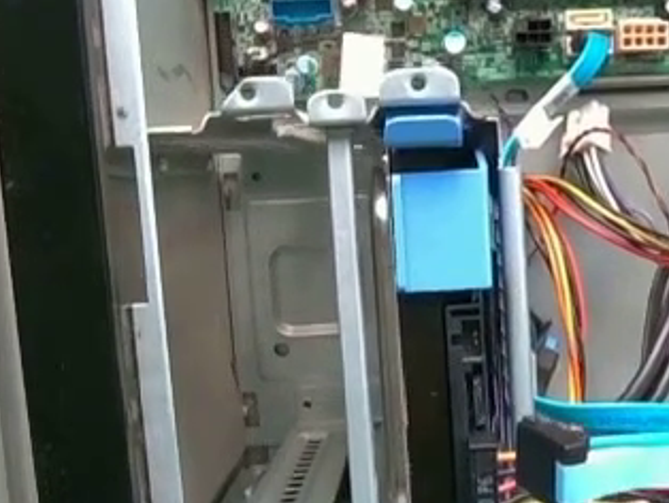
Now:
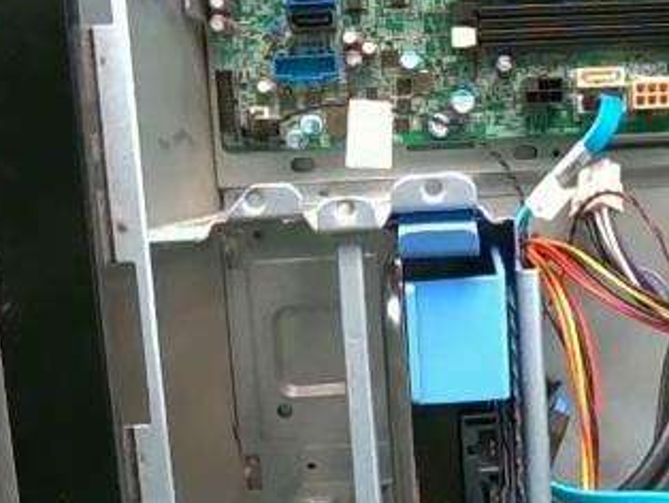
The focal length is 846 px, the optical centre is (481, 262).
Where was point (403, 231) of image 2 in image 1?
[390, 122]
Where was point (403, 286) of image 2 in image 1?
[390, 179]
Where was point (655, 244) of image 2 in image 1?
[641, 177]
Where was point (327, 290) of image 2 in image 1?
[321, 224]
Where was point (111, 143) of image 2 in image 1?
[111, 31]
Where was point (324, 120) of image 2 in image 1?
[320, 62]
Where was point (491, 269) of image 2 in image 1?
[473, 164]
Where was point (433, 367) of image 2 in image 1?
[418, 255]
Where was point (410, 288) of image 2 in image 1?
[396, 179]
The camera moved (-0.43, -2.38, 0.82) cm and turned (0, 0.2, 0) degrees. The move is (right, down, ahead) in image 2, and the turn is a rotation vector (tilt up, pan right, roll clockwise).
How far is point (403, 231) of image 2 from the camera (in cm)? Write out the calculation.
Same point in image 1: (390, 122)
Lens distortion: small
With the camera's turn undone = (390, 122) rotated by (0, -0.2, 0) degrees = (387, 122)
Parallax in y = 122 - 231 = -109 px
Pixels from centre = 122 - 262 = -140 px
Depth = (focal length * move down - pixels from centre * move ahead) / parallax = (846 * (-2.38) - (-140) * 0.82) / (-109) = (-2013.48 - (-114.8)) / (-109) = -1898.68 / (-109) = 17.4 cm
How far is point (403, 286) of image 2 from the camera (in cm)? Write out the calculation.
Same point in image 1: (390, 179)
Lens distortion: small
With the camera's turn undone = (390, 179) rotated by (0, -0.2, 0) degrees = (387, 179)
Parallax in y = 179 - 286 = -107 px
Pixels from centre = 179 - 262 = -83 px
Depth = (focal length * move down - pixels from centre * move ahead) / parallax = (846 * (-2.38) - (-83) * 0.82) / (-107) = (-2013.48 - (-68.06)) / (-107) = -1945.42 / (-107) = 18.2 cm
